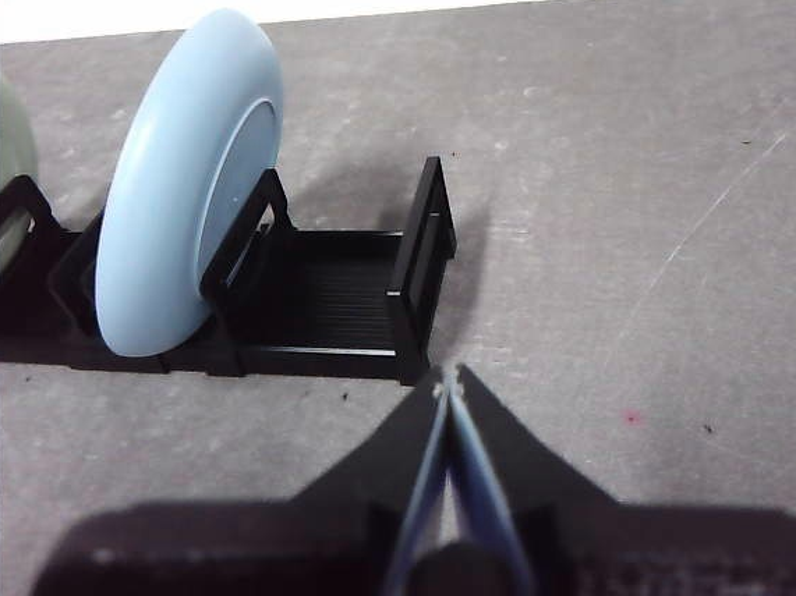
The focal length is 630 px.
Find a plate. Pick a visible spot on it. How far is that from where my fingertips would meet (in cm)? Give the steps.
Where the fingertips would meet: at (449, 381), depth ≈ 13.4 cm
Plate: at (205, 132), depth ≈ 28.5 cm
Forward = object depth - fingertip depth = 28.5 - 13.4 = 15.1 cm
Right of the fingertips ≈ -11.1 cm
Down from the fingertips ≈ -8.3 cm
Distance = sqrt(forward^2 + right^2 + down^2) = sqrt(15.1^2 + (-11.1)^2 + (-8.3)^2) = 20.5 cm
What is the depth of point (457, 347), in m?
0.38
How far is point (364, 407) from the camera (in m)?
0.36
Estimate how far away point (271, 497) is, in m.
0.33
